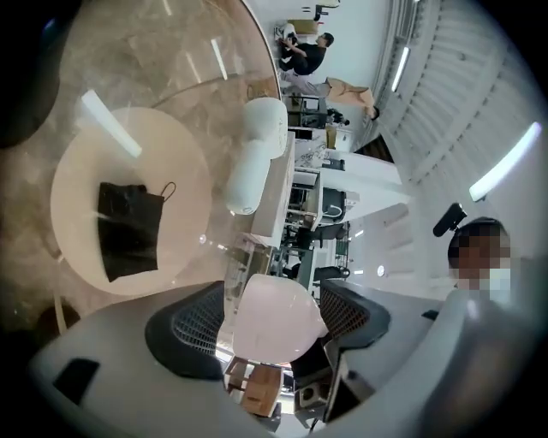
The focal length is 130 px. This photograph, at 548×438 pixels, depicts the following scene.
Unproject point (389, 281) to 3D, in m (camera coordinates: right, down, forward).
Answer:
(4.962, 2.697, 4.185)

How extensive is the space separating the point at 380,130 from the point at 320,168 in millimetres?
3547

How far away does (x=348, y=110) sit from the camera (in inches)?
133.36

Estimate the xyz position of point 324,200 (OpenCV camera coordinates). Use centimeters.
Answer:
(83.3, -30.8, 208.1)

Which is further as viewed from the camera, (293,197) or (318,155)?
(293,197)

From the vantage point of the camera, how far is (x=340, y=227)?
2023 mm

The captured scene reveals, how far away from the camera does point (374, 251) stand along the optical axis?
4686 millimetres

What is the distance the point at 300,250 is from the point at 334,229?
997 mm

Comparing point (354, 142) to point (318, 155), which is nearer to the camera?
point (318, 155)

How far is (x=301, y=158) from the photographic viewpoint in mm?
1900

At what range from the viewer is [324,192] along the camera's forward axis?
2126mm

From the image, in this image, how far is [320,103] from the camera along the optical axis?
2485 millimetres

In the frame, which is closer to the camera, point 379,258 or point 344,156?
point 344,156

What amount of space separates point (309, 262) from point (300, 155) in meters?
1.55

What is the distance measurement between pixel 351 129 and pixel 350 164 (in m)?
3.00

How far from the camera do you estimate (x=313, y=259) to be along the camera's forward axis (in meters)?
1.26

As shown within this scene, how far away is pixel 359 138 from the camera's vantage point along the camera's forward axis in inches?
163.27

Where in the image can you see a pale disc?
(82, 198)
